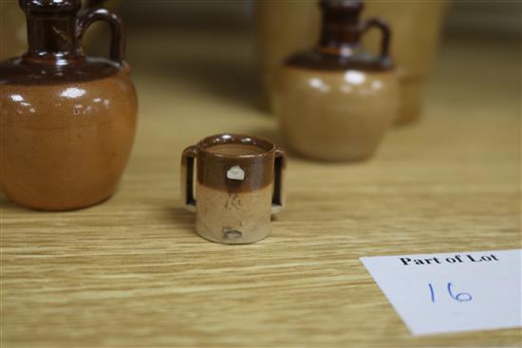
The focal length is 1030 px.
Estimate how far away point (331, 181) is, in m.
0.42
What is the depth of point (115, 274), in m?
0.33
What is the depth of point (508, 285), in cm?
33.1
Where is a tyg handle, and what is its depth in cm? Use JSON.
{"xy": [188, 177], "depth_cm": 35.8}
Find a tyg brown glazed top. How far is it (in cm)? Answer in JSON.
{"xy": [233, 156], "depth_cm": 33.6}
